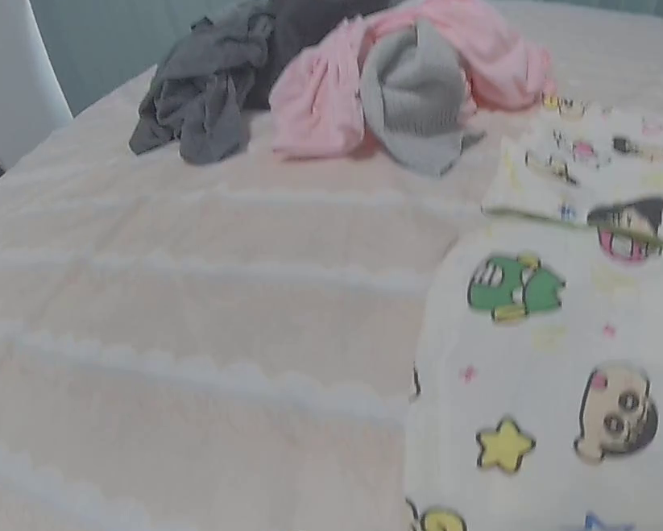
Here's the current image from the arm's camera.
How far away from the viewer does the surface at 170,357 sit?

Around 9.2 inches.

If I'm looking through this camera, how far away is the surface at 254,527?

Around 6.0 inches.

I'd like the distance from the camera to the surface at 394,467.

Around 6.1 inches.

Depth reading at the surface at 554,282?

Around 7.5 inches.

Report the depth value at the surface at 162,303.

Around 10.7 inches.

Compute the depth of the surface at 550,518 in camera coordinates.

Around 4.6 inches.

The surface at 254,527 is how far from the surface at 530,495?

Around 4.3 inches.

